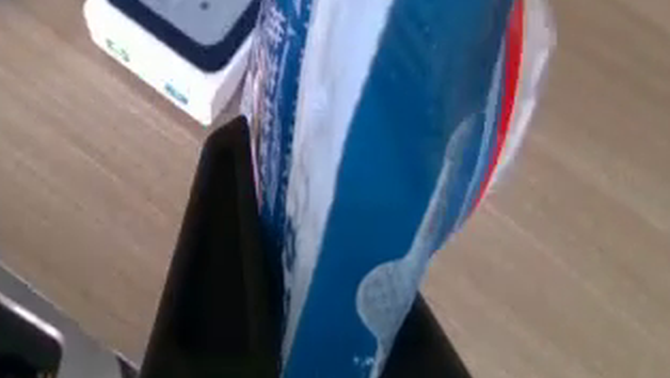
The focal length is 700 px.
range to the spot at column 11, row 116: 0.403 m
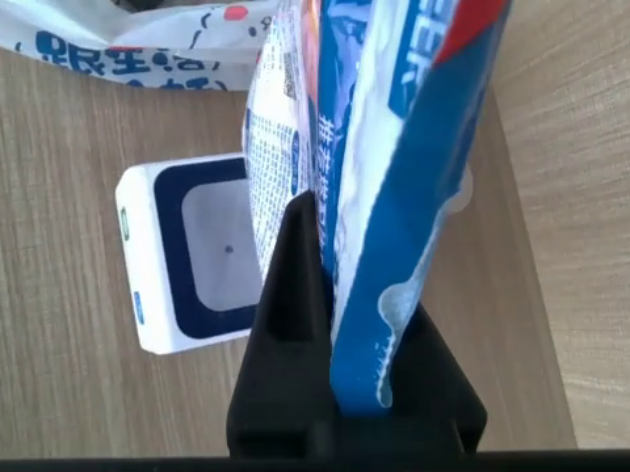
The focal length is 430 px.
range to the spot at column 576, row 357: 0.325 m
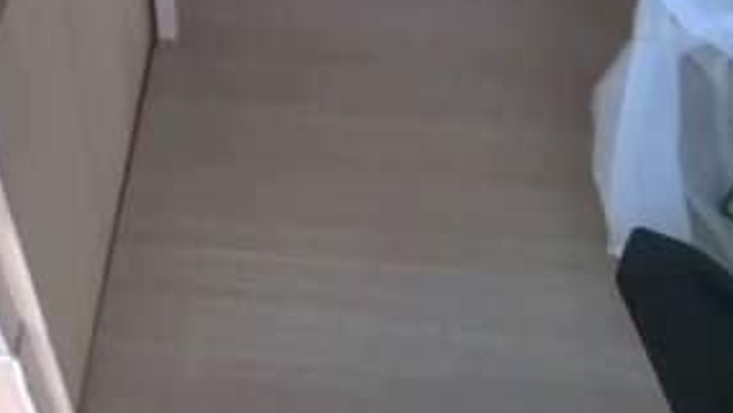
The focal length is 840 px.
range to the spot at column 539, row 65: 0.672 m
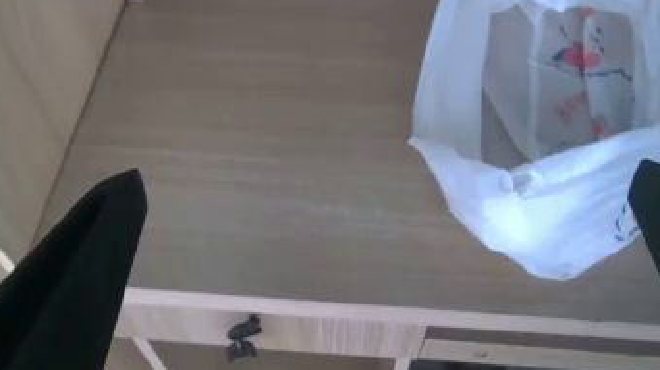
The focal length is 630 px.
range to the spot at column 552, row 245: 0.427 m
